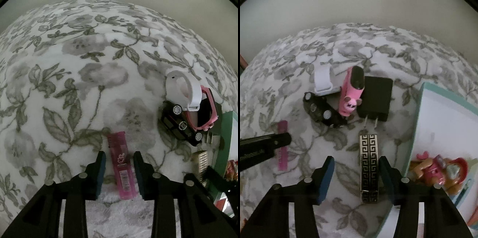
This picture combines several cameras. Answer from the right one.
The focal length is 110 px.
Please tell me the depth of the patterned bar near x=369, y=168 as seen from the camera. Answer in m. 0.114
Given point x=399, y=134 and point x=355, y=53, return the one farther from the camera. point x=355, y=53
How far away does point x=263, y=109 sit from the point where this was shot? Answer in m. 0.184
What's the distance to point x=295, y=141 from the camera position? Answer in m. 0.147
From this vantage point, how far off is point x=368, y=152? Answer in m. 0.121
